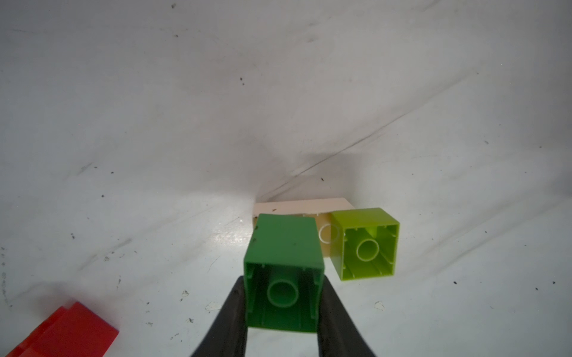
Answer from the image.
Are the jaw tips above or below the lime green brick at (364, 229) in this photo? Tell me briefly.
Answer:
In the photo, the jaw tips are below the lime green brick at (364, 229).
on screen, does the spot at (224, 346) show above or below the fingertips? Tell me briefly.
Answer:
In the shot, the spot at (224, 346) is below the fingertips.
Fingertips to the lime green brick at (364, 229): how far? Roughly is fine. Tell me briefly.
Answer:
5 cm away.
